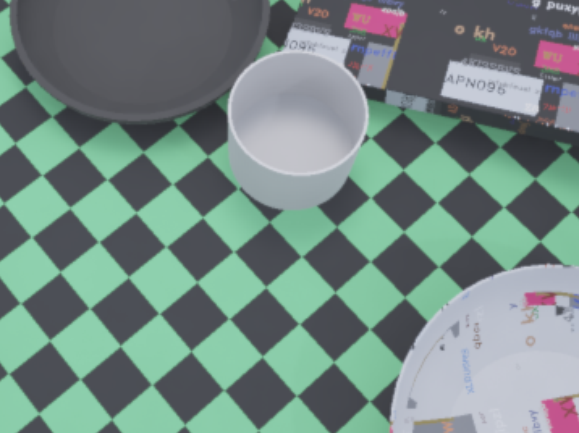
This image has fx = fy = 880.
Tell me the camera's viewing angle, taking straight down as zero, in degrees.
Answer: 20 degrees
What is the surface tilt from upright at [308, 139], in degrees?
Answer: 90 degrees
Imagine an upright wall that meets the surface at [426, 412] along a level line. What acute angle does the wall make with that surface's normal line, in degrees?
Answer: 42 degrees
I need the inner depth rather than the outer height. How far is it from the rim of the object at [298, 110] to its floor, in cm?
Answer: 4.4 centimetres
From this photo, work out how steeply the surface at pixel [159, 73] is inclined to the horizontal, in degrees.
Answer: 0 degrees
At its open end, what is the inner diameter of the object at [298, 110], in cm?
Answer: 6.8 centimetres
